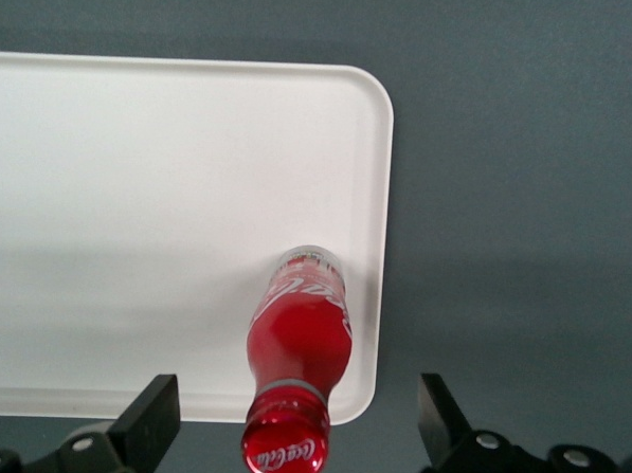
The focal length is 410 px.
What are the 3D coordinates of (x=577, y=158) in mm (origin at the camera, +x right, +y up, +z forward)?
(191, 57, 294)

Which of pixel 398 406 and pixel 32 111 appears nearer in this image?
pixel 32 111

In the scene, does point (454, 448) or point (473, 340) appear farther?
point (473, 340)

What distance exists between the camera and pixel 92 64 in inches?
10.91

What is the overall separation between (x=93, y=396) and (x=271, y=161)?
0.235 meters

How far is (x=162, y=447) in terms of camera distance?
125 millimetres

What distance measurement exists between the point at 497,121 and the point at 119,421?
28.7 cm

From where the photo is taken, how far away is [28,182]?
292 mm

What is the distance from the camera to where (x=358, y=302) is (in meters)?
0.309

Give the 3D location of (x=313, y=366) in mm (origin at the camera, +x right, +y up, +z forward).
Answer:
(-1, -52, 163)

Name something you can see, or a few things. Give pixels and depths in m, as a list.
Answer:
- pale tray (137, 199): 0.295 m
- red coke bottle (300, 330): 0.176 m

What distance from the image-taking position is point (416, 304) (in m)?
0.314

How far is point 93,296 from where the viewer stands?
30.8 centimetres

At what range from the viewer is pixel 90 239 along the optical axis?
30.0cm

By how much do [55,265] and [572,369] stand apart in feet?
1.354

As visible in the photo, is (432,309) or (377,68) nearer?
(377,68)

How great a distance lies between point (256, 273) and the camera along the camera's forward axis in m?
0.306
